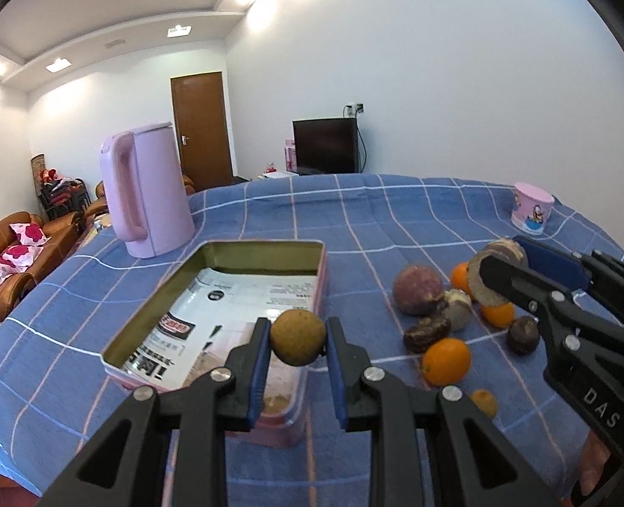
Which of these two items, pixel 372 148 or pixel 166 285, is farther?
pixel 372 148

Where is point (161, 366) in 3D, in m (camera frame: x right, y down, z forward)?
(-0.126, 0.096, 0.177)

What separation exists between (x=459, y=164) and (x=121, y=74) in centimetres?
454.9

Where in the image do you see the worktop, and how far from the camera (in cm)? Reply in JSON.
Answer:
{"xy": [368, 207], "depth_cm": 46.2}

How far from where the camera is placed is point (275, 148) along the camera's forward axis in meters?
2.83

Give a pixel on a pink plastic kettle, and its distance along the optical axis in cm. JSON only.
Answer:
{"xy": [146, 191], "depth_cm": 32.8}

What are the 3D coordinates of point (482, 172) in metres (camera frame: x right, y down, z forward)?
(0.857, -0.407, 1.043)

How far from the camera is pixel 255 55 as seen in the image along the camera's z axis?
8.192 feet

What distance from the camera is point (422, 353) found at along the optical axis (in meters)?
0.19

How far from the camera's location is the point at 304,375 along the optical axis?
138 millimetres

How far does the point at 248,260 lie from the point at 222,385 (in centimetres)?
24.2

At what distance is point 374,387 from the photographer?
71 millimetres

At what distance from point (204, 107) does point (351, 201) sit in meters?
4.23

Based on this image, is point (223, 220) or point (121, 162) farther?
point (223, 220)

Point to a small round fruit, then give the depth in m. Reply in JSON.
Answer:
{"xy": [297, 338], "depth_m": 0.102}

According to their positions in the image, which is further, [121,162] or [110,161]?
[121,162]

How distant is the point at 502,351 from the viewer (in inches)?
6.92

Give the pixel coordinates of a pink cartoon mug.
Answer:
(532, 213)

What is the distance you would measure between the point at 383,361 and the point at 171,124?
450mm

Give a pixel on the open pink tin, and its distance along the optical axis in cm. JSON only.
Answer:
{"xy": [258, 250], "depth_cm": 29.5}

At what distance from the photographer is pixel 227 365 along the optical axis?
8.3 centimetres

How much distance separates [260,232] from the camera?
0.42 meters

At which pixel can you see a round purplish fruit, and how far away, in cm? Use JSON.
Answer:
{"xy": [417, 289], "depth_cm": 21.5}
